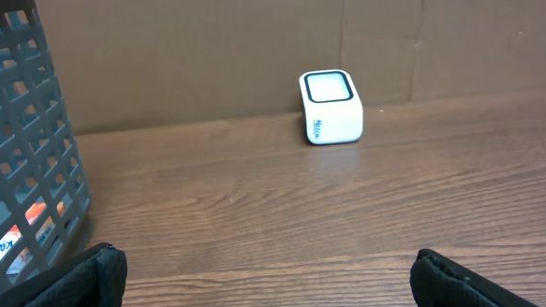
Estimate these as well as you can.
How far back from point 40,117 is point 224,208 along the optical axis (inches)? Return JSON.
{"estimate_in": 4.8}
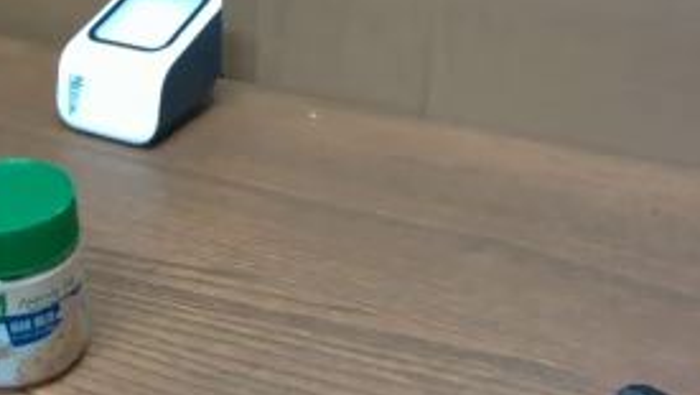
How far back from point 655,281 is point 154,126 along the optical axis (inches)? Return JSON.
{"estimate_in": 3.1}
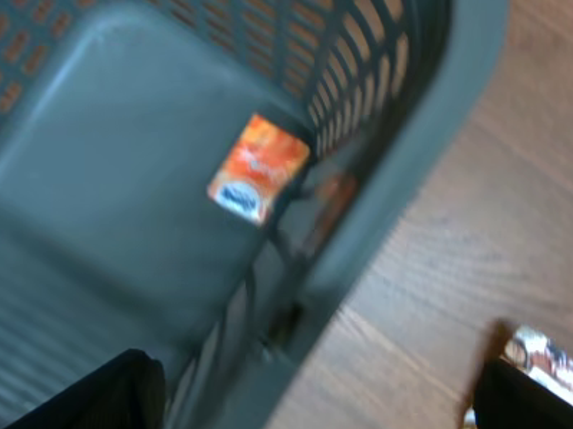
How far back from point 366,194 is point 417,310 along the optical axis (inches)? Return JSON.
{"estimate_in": 10.9}
